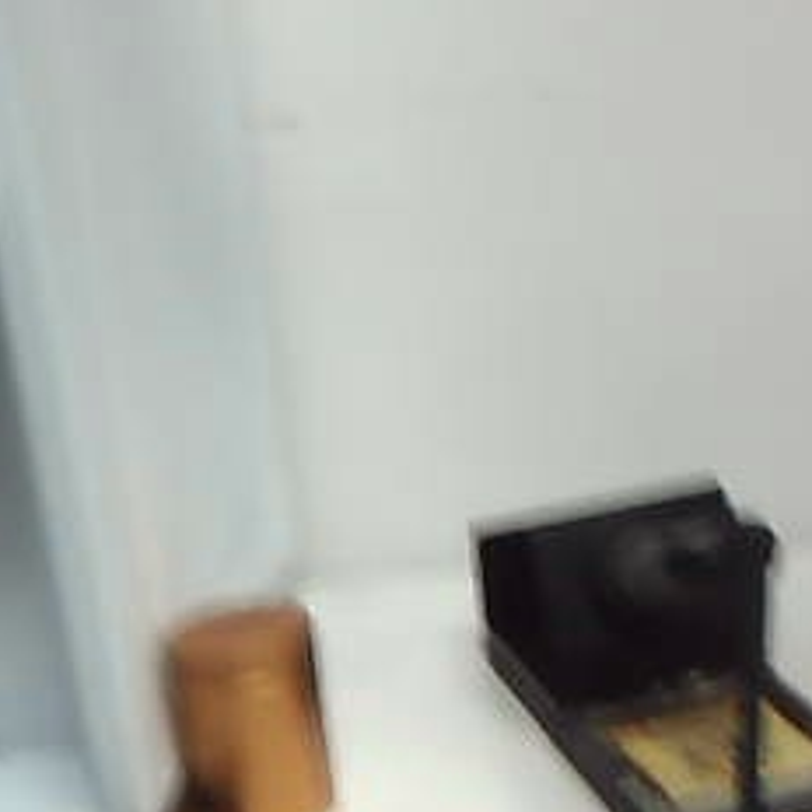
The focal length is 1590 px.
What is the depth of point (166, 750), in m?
0.480
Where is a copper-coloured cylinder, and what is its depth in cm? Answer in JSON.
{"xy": [243, 666], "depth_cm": 46.7}
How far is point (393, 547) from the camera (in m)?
0.686
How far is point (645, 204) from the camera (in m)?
0.612
